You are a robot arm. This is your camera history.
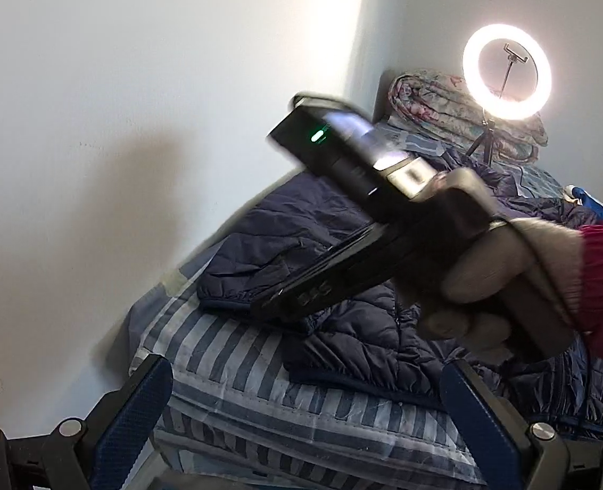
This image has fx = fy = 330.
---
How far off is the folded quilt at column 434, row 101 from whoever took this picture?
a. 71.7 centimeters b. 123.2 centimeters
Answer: b. 123.2 centimeters
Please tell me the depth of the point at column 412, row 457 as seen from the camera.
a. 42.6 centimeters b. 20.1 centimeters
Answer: b. 20.1 centimeters
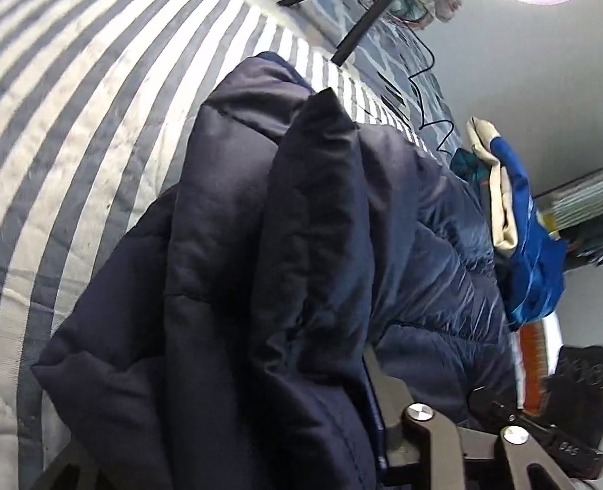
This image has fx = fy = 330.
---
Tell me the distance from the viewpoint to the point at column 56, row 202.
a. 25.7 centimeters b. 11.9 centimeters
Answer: b. 11.9 centimeters
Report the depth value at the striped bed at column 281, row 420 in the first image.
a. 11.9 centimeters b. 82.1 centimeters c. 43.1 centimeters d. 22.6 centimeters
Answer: d. 22.6 centimeters
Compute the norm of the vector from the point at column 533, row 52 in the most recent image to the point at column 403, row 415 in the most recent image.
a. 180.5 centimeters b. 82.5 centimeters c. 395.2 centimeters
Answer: a. 180.5 centimeters
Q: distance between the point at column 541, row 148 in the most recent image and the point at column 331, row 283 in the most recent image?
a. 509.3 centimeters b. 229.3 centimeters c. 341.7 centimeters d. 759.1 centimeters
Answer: b. 229.3 centimeters
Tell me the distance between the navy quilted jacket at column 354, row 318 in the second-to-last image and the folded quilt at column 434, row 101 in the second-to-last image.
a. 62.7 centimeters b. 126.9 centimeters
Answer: b. 126.9 centimeters
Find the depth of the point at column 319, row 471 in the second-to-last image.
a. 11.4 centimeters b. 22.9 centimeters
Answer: b. 22.9 centimeters
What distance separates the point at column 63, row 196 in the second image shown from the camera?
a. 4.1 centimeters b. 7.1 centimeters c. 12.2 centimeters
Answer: c. 12.2 centimeters
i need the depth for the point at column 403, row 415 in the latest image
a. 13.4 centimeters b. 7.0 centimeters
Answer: b. 7.0 centimeters
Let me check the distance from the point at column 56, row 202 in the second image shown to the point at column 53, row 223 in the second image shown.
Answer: 1.0 centimeters.
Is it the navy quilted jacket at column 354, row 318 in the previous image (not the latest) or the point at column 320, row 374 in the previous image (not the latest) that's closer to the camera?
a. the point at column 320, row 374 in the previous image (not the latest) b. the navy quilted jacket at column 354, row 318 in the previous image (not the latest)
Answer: a. the point at column 320, row 374 in the previous image (not the latest)
